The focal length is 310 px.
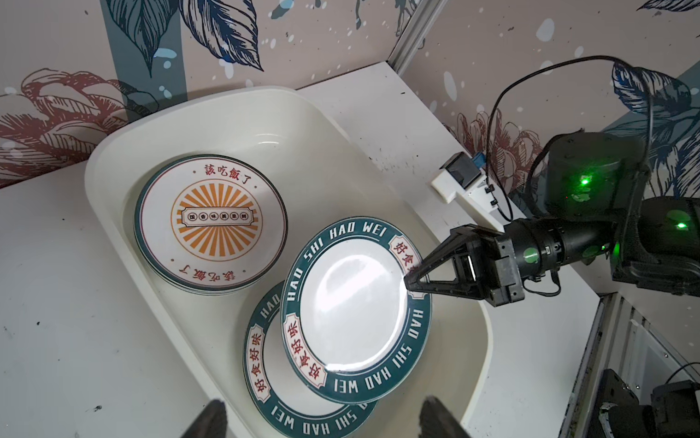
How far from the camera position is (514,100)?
28.30 inches

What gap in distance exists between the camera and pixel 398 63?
2.750 ft

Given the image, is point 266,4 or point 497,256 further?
point 266,4

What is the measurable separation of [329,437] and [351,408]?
0.133ft

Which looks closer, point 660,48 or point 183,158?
point 183,158

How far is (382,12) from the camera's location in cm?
67.2

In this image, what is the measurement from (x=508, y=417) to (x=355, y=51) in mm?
694

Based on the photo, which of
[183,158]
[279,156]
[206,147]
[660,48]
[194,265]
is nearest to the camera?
[194,265]

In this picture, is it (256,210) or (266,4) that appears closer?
(256,210)

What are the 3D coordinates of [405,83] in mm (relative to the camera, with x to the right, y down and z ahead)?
(142, -338, 870)

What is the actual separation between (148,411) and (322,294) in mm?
207

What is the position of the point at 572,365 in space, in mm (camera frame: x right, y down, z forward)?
(393, 247, 584)

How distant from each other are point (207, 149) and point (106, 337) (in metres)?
0.252

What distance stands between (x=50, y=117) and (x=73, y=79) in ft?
0.162

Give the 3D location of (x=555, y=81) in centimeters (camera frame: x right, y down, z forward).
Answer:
(39.6, -24.8, 66.0)

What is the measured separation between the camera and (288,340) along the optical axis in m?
0.294

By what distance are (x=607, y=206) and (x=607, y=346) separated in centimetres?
50.0

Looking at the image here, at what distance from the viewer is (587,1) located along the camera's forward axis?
1.922ft

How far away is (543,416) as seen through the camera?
50.3 cm

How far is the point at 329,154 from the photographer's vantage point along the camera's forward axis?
49.2cm

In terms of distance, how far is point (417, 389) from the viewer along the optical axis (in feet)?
1.374

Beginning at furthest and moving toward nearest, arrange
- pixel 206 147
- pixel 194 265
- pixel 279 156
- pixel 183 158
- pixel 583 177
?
pixel 279 156 > pixel 206 147 > pixel 183 158 > pixel 194 265 > pixel 583 177

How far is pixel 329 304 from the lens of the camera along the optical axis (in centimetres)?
32.9
